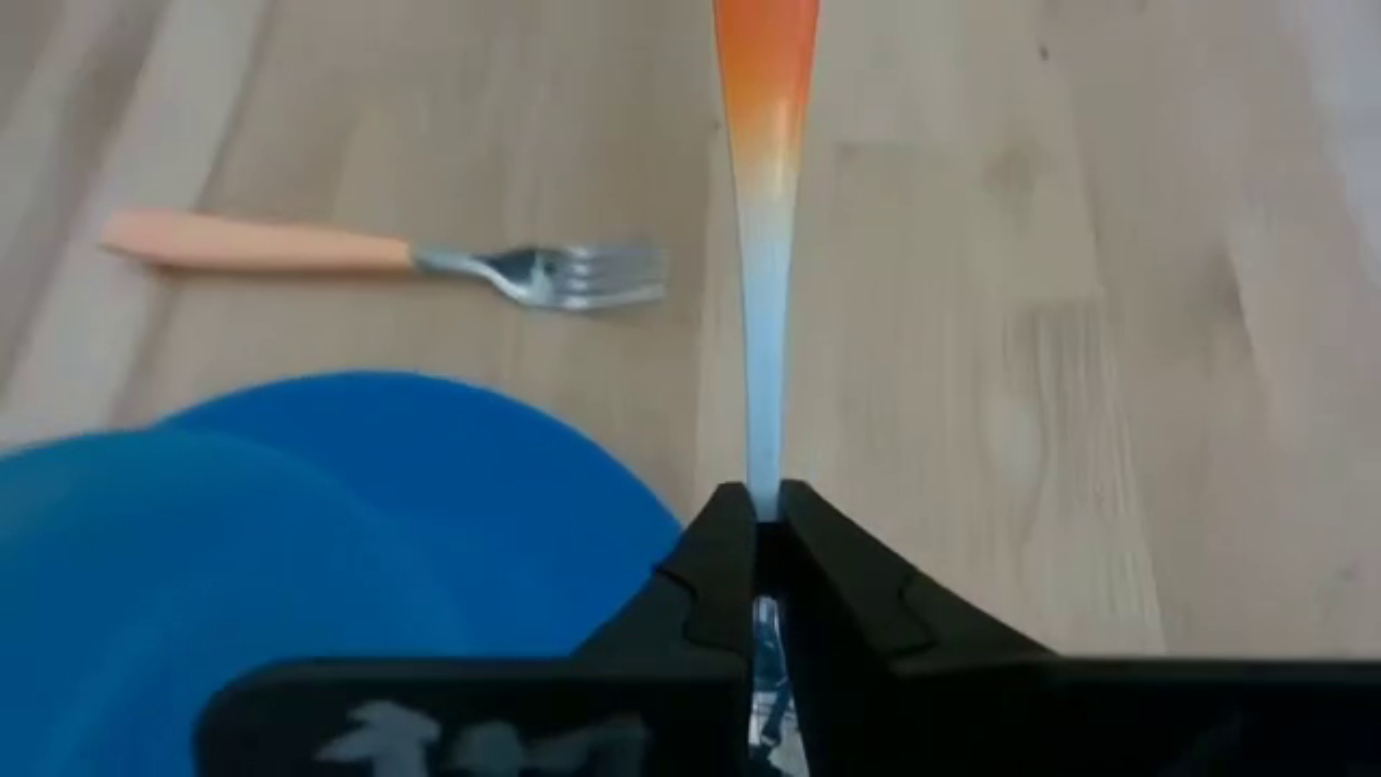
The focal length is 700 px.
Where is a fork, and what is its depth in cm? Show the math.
Location: (572, 277)
Edge pixels: (101, 242), (665, 280)
Size in the image = √((665 - 101)² + (280 - 242)²) = 565 px
Real size ≈ 20.8 cm
Distance = focal length · real size / size in the image = 700 · 20.8 / 565 = 25.8 cm
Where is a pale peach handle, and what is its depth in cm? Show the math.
Location: (169, 238)
Edge pixels: (104, 232), (411, 262)
Size in the image = √((411 - 104)² + (262 - 232)²) = 308 px
Real size ≈ 11.7 cm
Distance = focal length · real size / size in the image = 700 · 11.7 / 308 = 26.6 cm
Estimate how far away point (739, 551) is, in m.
0.079
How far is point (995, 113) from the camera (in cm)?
27.3
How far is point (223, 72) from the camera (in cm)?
28.6
